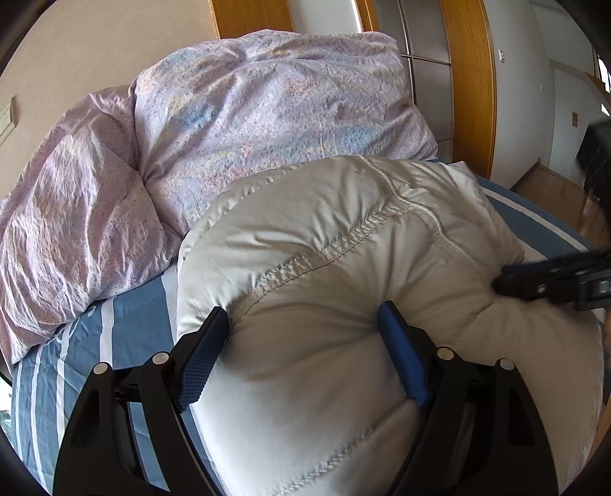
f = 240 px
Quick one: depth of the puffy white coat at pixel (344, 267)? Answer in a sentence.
Relative to the camera, the puffy white coat at pixel (344, 267) sits at a depth of 12.0cm.
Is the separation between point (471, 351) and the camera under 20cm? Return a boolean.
True
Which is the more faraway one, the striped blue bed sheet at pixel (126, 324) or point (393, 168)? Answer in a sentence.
Given the striped blue bed sheet at pixel (126, 324) and point (393, 168), the farther one from the lens is the striped blue bed sheet at pixel (126, 324).
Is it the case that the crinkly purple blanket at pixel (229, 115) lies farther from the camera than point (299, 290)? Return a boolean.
True
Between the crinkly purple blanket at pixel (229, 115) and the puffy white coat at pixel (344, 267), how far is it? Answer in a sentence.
A straight line from the puffy white coat at pixel (344, 267) to the crinkly purple blanket at pixel (229, 115) would be 30.7cm long.
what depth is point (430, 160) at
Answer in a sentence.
The range from the camera to point (430, 160) is 46.6cm.
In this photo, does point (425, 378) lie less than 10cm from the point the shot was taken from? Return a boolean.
True
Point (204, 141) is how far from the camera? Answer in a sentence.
In camera coordinates, point (204, 141) has a depth of 31.4cm.
